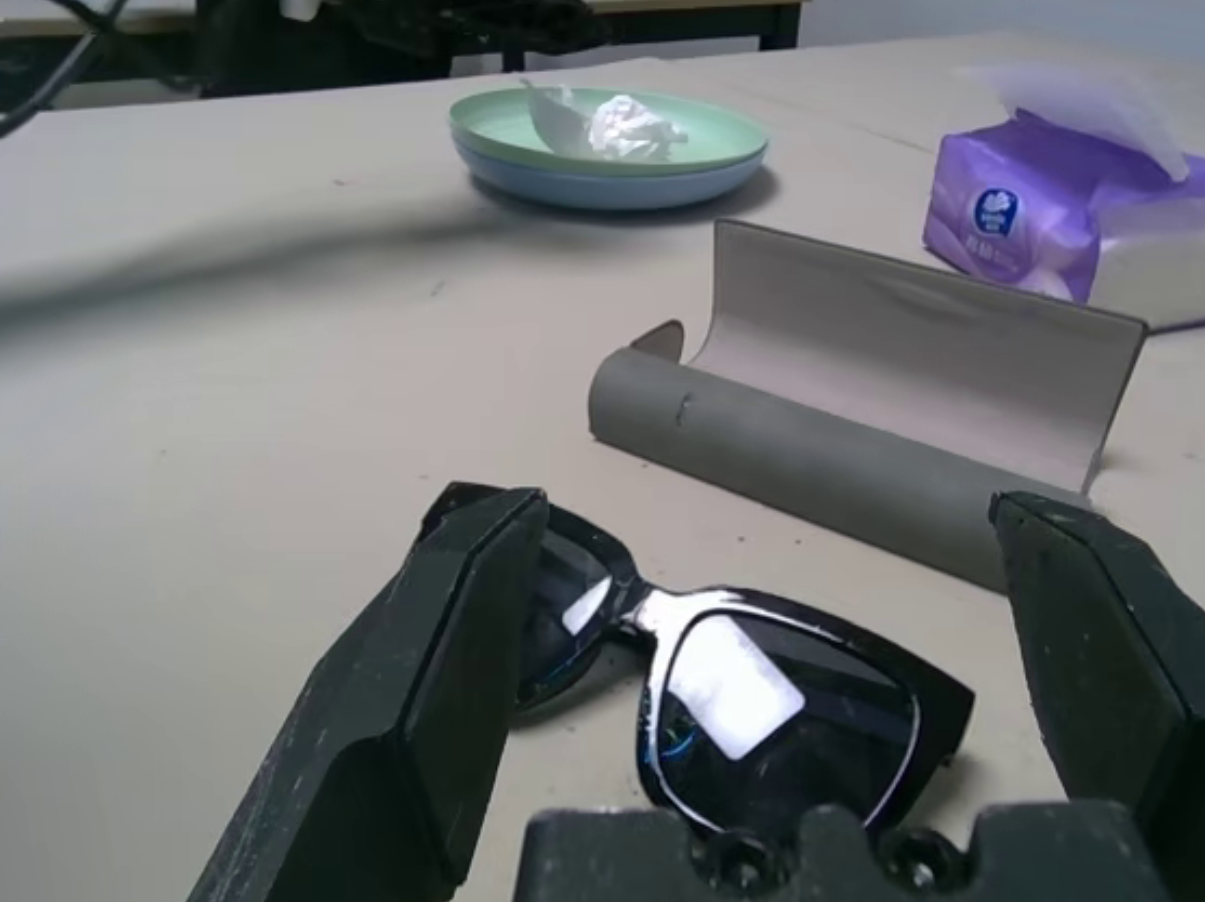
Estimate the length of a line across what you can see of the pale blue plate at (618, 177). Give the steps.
Real size ≈ 15.0 cm
Opposite edges: (473, 171), (745, 183)
Size in pixels = sqrt((745 - 473)^2 + (183 - 171)^2) = 272 px
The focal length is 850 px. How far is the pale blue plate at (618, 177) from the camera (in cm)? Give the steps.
Depth = focal length * real size / size in pixels = 850 * 15.0 / 272 = 46.9 cm
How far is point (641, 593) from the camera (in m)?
0.20
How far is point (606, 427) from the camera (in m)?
0.28
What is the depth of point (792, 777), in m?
0.17
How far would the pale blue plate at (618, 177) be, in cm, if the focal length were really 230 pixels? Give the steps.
Depth = focal length * real size / size in pixels = 230 * 15.0 / 272 = 12.7 cm
